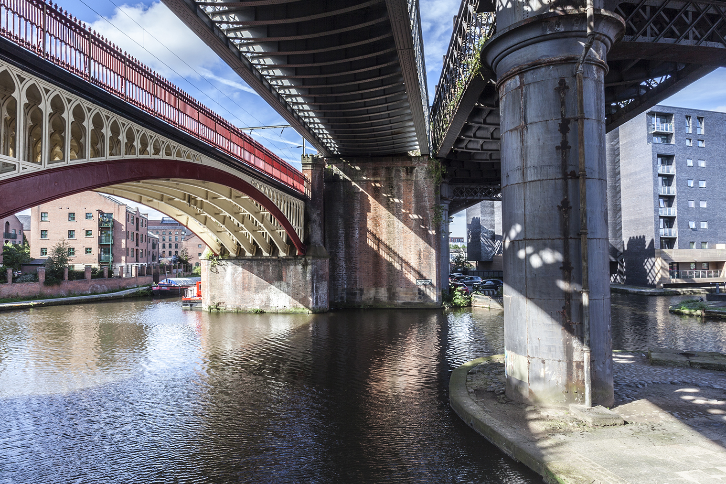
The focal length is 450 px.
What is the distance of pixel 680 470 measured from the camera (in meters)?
5.47

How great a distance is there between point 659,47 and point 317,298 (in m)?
19.6

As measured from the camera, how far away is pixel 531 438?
6595 millimetres

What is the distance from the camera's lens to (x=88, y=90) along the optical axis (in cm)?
822

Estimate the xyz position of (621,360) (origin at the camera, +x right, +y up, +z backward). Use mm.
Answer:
(6429, -2950, -11661)

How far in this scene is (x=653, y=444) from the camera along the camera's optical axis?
6261mm

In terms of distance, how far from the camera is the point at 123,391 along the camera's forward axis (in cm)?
1015

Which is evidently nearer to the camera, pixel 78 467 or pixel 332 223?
pixel 78 467

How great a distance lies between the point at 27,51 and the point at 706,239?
5326 cm

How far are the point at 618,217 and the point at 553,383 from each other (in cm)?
4553

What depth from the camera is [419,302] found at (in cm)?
2718

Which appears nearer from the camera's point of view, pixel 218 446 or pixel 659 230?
pixel 218 446

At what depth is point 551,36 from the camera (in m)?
7.94

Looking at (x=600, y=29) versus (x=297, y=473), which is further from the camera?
(x=600, y=29)

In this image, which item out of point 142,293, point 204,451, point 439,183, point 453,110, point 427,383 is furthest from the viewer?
point 142,293

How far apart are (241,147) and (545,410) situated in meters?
13.5

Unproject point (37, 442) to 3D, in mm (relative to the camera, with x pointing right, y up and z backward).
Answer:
(-5345, -3287, -7121)

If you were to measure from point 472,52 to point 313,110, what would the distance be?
7.83 meters

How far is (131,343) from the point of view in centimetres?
1631

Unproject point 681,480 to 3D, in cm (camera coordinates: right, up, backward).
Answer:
(352, -265, -521)

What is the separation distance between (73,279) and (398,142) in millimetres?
27542

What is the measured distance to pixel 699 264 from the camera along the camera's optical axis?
43517 mm

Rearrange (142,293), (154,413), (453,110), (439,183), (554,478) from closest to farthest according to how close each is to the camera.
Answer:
(554,478)
(154,413)
(453,110)
(439,183)
(142,293)
